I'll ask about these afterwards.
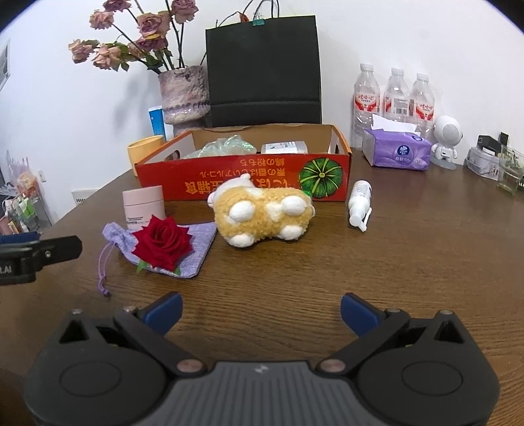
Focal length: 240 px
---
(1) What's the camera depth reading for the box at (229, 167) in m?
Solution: 0.327 m.
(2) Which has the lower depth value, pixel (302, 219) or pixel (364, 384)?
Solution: Pixel (364, 384).
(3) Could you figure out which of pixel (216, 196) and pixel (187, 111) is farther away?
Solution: Pixel (187, 111).
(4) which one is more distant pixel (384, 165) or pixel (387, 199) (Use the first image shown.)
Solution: Pixel (384, 165).
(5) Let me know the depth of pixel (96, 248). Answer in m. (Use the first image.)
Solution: 0.289 m.
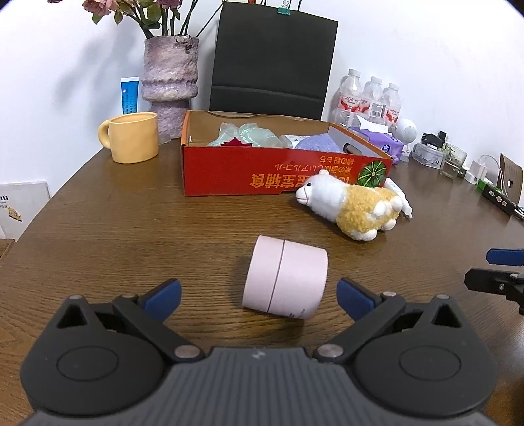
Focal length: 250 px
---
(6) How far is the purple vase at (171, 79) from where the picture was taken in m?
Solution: 0.426 m.
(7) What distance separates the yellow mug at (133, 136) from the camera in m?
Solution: 0.367 m.
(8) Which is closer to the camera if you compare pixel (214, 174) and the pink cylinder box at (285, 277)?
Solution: The pink cylinder box at (285, 277).
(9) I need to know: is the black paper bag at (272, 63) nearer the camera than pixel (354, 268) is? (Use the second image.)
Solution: No.
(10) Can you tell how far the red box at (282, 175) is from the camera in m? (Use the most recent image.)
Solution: 0.327 m.
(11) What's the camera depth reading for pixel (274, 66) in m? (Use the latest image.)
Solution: 0.449 m.
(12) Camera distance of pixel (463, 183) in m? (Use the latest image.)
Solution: 0.637 m.
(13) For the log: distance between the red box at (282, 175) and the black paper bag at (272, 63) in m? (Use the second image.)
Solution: 0.298 m.
